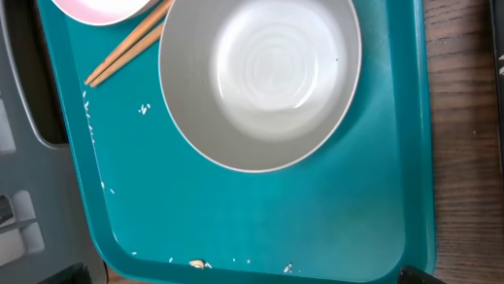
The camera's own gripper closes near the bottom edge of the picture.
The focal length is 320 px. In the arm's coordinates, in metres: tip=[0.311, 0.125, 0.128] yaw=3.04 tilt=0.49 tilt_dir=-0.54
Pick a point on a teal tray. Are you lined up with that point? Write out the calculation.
Teal tray: at (332, 215)
Where the gripper would land: (328, 177)
Gap right in the image ≈ 0.005 m
Gap up in the image ≈ -0.027 m
Image right, in the arm's axes = (cos(yaw), sin(yaw)) = (cos(3.04), sin(3.04)) = (-0.995, 0.101)
Image up, in the arm's axes = (-sin(yaw), cos(yaw)) = (-0.101, -0.995)
Move = gap right × image right + gap up × image up = 0.005 × (-0.995, 0.101) + (-0.027) × (-0.101, -0.995) = (-0.002, 0.027) m
Target = tip + move = (0.311, 0.125) + (-0.002, 0.027) = (0.309, 0.152) m
Distance to move = √((-0.002)² + 0.027²) = 0.027 m
Lined up (within 0.02 m)? 0.027 ≥ 0.02, so no
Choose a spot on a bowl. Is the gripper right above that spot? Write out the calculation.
Bowl: at (260, 51)
Where the gripper would land: (328, 177)
Gap right in the image ≈ -0.049 m
Gap up in the image ≈ 0.082 m
Image right, in the arm's axes = (cos(yaw), sin(yaw)) = (cos(3.04), sin(3.04)) = (-0.995, 0.101)
Image up, in the arm's axes = (-sin(yaw), cos(yaw)) = (-0.101, -0.995)
Move = gap right × image right + gap up × image up = -0.049 × (-0.995, 0.101) + 0.082 × (-0.101, -0.995) = (0.040, -0.087) m
Target = tip + move = (0.311, 0.125) + (0.040, -0.087) = (0.351, 0.038) m
Distance to move = √(0.040² + (-0.087)²) = 0.096 m
Lined up (within 0.02 m)? 0.096 ≥ 0.02, so no
